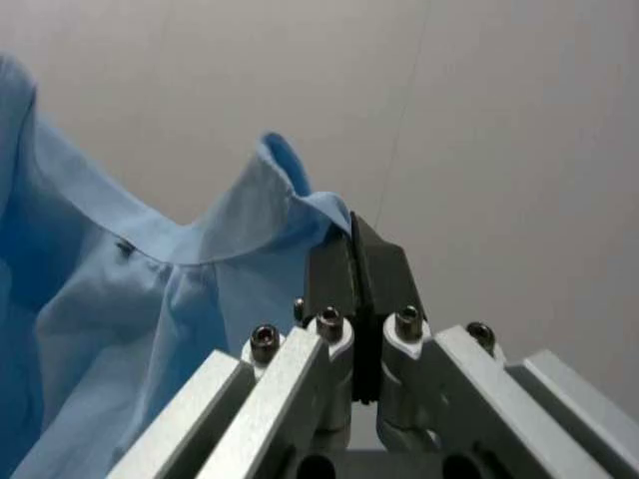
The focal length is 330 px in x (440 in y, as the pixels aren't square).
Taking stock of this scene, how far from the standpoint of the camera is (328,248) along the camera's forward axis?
0.131 m

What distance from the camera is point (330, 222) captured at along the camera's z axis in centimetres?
14.3
